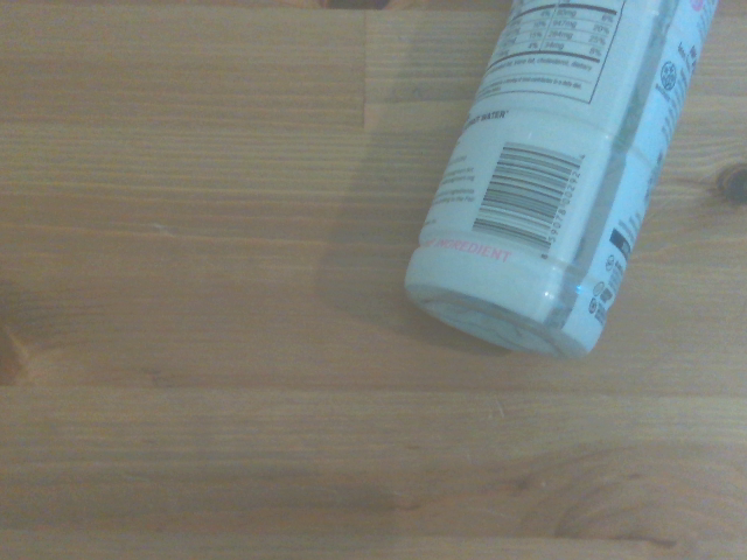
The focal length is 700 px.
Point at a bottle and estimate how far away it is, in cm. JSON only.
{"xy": [535, 218], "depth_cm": 18.2}
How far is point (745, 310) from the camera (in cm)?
22.1
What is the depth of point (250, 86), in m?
0.230
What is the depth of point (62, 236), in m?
0.223
